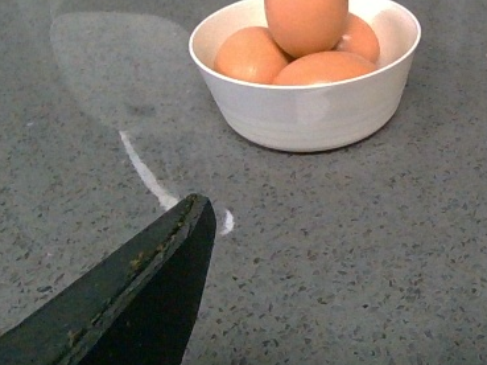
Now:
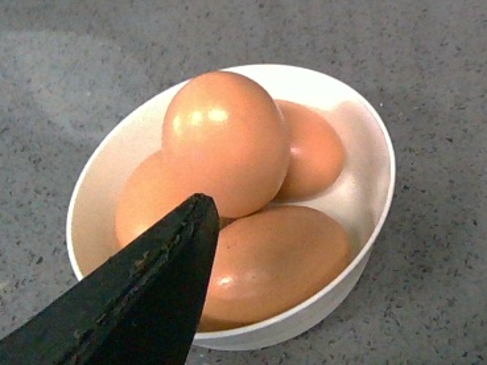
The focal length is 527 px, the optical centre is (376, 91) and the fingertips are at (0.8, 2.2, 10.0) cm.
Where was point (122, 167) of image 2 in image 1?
[220, 37]
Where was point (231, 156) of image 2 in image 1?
[313, 1]
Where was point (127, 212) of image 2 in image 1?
[226, 56]
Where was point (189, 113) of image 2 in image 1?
out of view
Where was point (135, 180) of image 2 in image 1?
[232, 40]
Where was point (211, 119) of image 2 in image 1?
out of view
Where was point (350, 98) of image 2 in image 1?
[387, 6]
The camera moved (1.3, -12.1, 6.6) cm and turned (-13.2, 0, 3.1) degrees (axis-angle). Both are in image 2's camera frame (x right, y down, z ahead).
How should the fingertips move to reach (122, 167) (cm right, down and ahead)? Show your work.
Match in image 1: (220, 37)
Lens distortion: small
With the camera's turn undone = (220, 37) rotated by (13.2, 0, -3.1) degrees = (206, -82)
Parallax in y = -82 - 167 = -249 px
Pixels from centre = -82 - 91 = -173 px
Depth = (focal length · move down - pixels from centre · move ahead) / parallax = (527 · (-12.1) - (-173) · 6.6) / (-249) = (-6376.7 - (-1141.8)) / (-249) = -5234.9 / (-249) = 21.0 cm
Right of the camera = (x - centre x) · depth / focal length = (122 - 376) · 21.0 / 527 = -10.1 cm
Down from the camera = (y - centre y) · depth / focal length = (167 - 91) · 21.0 / 527 = 3.0 cm
From the fingertips = (right, down, depth) - fingertips = (-10.1, 3.0, 21.0) - (0.8, 2.2, 10.0) = (-10.9, 0.8, 11.0) cm
If I closed now, would that point be between the fingertips? no
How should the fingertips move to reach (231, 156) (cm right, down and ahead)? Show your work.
Match in image 1: (313, 1)
Lens distortion: small
With the camera's turn undone = (313, 1) rotated by (13.2, 0, -3.1) degrees = (300, -128)
Parallax in y = -128 - 156 = -284 px
Pixels from centre = -128 - 91 = -219 px
Depth = (focal length · move down - pixels from centre · move ahead) / parallax = (527 · (-12.1) - (-219) · 6.6) / (-284) = (-6376.7 - (-1445.4)) / (-284) = -4931.3 / (-284) = 17.4 cm
Right of the camera = (x - centre x) · depth / focal length = (231 - 376) · 17.4 / 527 = -4.8 cm
Down from the camera = (y - centre y) · depth / focal length = (156 - 91) · 17.4 / 527 = 2.1 cm
From the fingertips = (right, down, depth) - fingertips = (-4.8, 2.1, 17.4) - (0.8, 2.2, 10.0) = (-5.6, -0.1, 7.4) cm
If I closed now, would that point be between the fingertips? no
